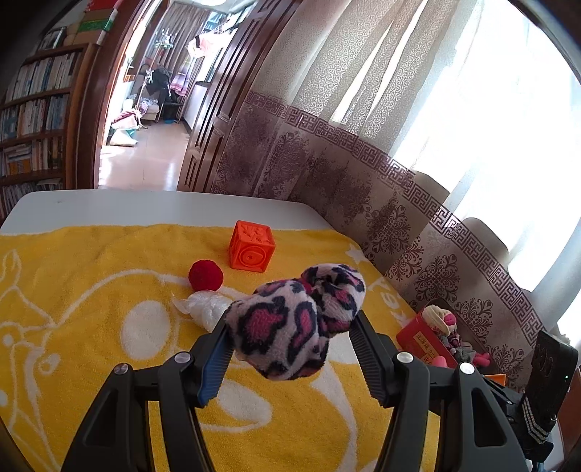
Is point (295,246) further away from the camera than the pink leopard-print plush toy at (296,321)?
(A) No (B) Yes
B
I'm checking: point (321,344) further than 40 millimeters from the camera?
(A) No (B) Yes
B
Depth-wise, point (108,183) or point (421,322): which comes first?
(A) point (421,322) (B) point (108,183)
A
How far back from the lens is point (354,310)?
(A) 54 millimeters (B) 100 millimeters
B
From the camera's point of view, is point (442,348) more than 500 millimeters away?
(A) No (B) Yes
A
Please report the distance between the lens and point (272,267).
(A) 164 millimeters (B) 356 millimeters (C) 76 millimeters
B
I want to know how far point (295,246) is from the pink leopard-print plush toy at (296,321).
(A) 214 millimeters (B) 345 millimeters (C) 555 millimeters (D) 893 millimeters
B
dist point (421,322) to point (354,310)?
(A) 163 millimeters (B) 96 millimeters (C) 276 millimeters (D) 469 millimeters
C
